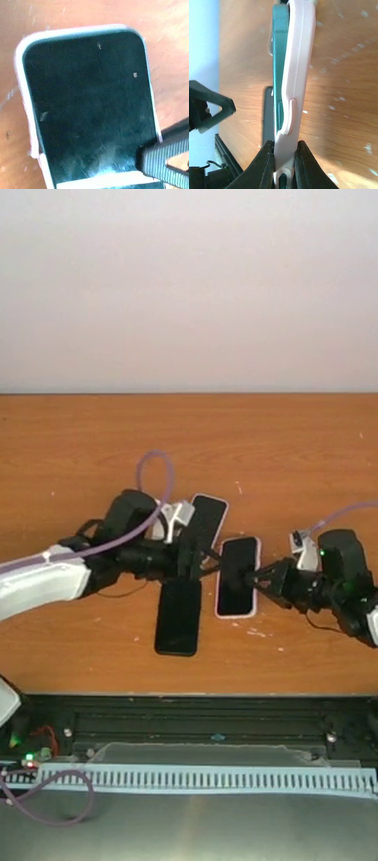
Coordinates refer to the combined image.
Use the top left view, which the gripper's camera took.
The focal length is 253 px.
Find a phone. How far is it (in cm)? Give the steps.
Position in the image: (94, 146)
Edge pixels: (39, 158), (155, 139)
Span in pixels = √((155 - 39)² + (158 - 139)²) = 118 px
Real span ≈ 7.2 cm
Distance = focal length · real span / span in pixels = 253 · 7.2 / 118 = 15.4 cm
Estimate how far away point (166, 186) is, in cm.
17.2
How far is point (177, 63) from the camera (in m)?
0.388
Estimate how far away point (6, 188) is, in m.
0.174
